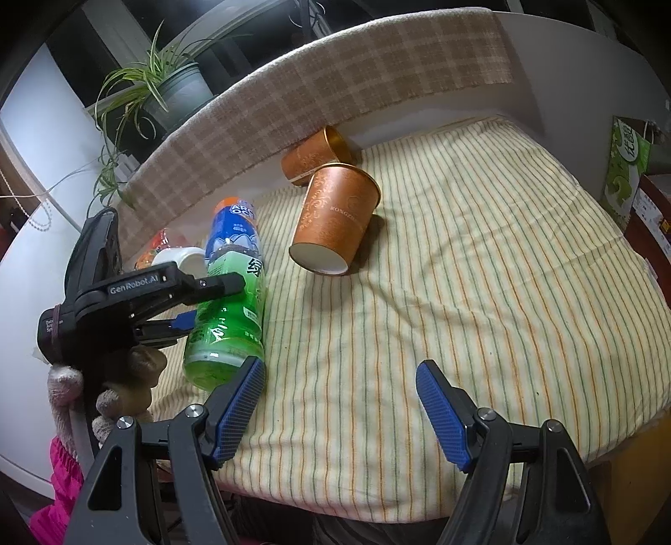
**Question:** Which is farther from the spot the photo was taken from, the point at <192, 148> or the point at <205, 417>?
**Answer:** point at <192, 148>

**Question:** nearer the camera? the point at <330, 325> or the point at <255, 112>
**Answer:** point at <330, 325>

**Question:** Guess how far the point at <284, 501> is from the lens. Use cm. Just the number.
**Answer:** 13.9

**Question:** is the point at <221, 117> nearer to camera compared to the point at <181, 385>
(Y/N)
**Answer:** N

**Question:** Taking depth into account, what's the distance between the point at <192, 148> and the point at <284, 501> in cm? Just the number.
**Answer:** 46.3

